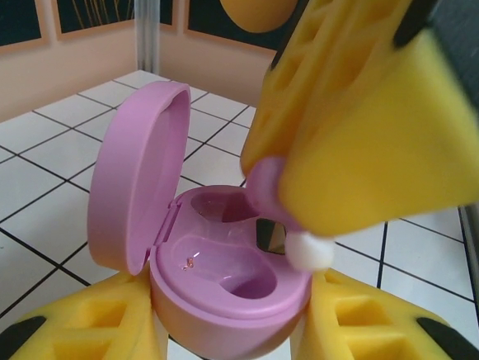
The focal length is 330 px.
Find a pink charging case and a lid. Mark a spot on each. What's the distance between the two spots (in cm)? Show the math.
Pink charging case: at (231, 298), depth ~ 6.6 cm
Lid: at (141, 157), depth ~ 5.7 cm
Offset across the image ~ 3.2 cm
Depth offset = 6.6 - 5.7 = 0.9 cm
Straight-line distance = sqrt(offset across the image**2 + depth offset**2) = sqrt(3.2**2 + 0.9**2) = 3.3 cm
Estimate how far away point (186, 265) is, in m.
0.077
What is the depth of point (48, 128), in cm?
53.6
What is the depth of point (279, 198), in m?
0.070
